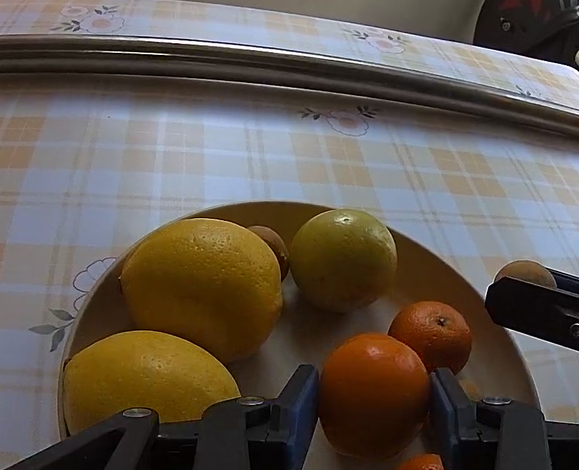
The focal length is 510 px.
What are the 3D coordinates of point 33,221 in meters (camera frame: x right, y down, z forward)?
(-0.132, -0.008, 0.240)

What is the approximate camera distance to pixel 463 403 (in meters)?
0.109

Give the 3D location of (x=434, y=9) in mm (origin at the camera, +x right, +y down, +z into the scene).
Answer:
(435, -719, 1469)

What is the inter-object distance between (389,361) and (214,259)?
7.6 centimetres

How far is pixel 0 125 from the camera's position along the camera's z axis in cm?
28.0

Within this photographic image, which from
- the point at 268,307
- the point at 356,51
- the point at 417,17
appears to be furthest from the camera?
the point at 417,17

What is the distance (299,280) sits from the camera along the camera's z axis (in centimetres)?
22.0

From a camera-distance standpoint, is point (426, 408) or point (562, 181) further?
point (562, 181)

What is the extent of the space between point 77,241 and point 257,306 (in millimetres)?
111

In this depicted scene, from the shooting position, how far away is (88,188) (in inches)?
10.36

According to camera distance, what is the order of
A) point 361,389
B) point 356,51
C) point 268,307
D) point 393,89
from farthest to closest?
point 356,51 → point 393,89 → point 268,307 → point 361,389

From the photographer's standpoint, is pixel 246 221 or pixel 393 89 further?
pixel 393 89

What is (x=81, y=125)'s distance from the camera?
0.968 feet

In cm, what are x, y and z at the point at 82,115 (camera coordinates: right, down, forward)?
(-13.3, -7.5, 30.2)

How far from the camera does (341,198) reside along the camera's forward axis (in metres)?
0.301

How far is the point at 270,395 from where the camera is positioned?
202 mm

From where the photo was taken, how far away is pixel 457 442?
96 millimetres

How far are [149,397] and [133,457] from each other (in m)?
0.061

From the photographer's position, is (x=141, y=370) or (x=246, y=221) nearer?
(x=141, y=370)

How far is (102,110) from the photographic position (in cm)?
30.9

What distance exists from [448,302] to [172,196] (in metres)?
0.154

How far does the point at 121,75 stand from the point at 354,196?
0.182 metres

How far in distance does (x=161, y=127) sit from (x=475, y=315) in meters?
0.213
